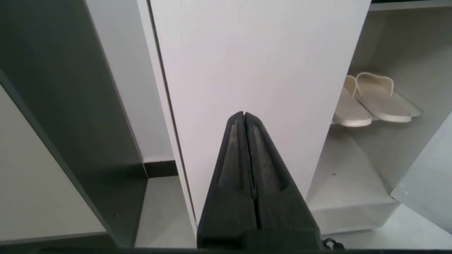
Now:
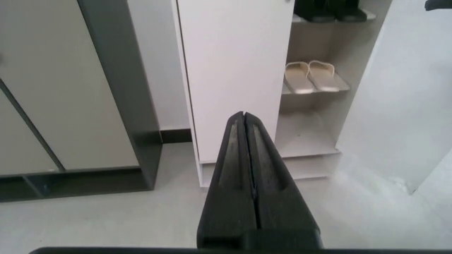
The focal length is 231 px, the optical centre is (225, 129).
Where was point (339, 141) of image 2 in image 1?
[399, 187]
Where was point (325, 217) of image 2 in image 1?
out of view
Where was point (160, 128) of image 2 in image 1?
[144, 160]
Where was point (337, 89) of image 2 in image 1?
[408, 119]
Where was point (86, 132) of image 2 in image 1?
[12, 194]
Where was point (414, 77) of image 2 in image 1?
out of view
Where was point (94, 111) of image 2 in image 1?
[19, 166]
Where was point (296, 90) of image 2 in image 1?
[346, 121]
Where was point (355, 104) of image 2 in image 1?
[437, 141]
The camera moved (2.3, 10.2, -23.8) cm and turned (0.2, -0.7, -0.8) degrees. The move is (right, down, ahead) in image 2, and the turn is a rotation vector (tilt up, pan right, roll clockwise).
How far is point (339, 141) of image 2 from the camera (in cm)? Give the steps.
Match in image 1: (399, 187)
Lens distortion: small
Corrected for the turn = (399, 187) rotated by (-0.2, 0.7, 0.8) degrees = (403, 191)
Disparity in x = 403 - 339 = 64 px
Pixels from centre = 403 - 225 = 178 px
Depth = (focal length · move right - pixels from centre · move ahead) / disparity = (231 · 2.3 - 178 · (-23.8)) / 64 = (531.3 - (-4236.4)) / 64 = 4767.7 / 64 = 74.5 cm
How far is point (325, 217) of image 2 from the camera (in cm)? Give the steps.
Match in image 1: out of view, so can't triangulate
Estimated depth ≈ 74.2 cm
